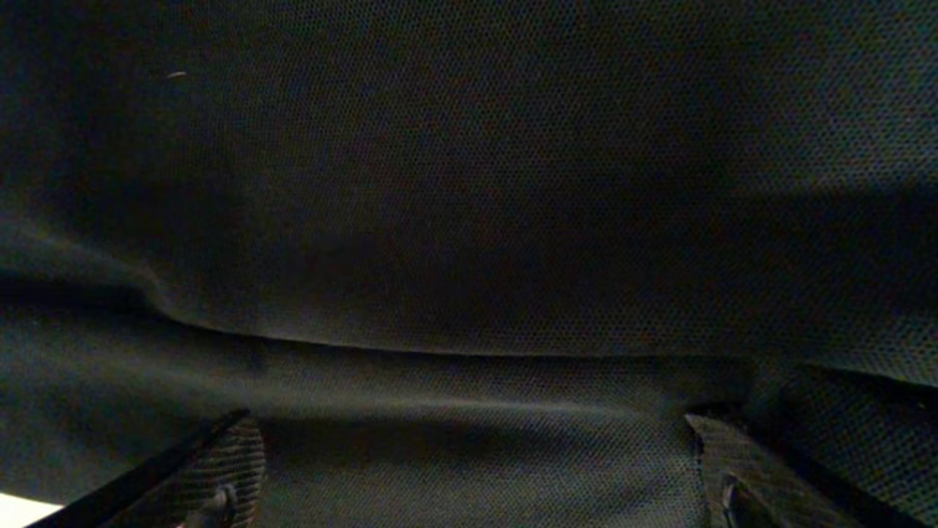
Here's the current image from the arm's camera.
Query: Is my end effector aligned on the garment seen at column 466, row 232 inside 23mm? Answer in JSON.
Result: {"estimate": false}
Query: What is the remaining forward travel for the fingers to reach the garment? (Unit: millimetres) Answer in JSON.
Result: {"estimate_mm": 18}
